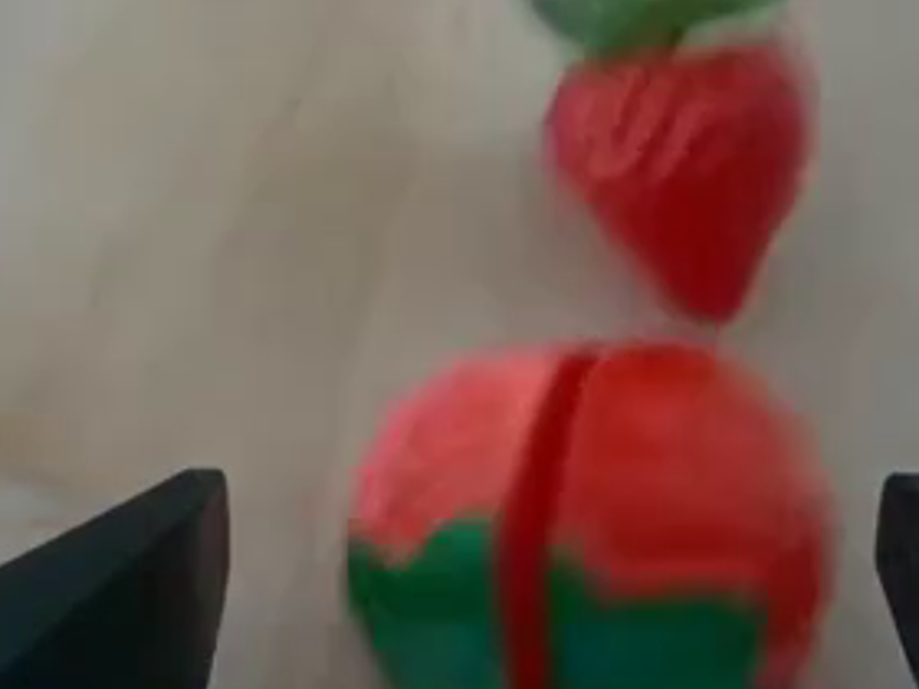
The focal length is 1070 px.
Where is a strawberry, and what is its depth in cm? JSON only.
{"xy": [684, 113], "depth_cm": 11.5}
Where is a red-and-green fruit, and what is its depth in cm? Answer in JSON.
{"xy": [595, 500], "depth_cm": 8.7}
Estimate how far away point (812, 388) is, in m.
0.137
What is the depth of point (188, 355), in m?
0.131
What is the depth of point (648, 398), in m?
0.092
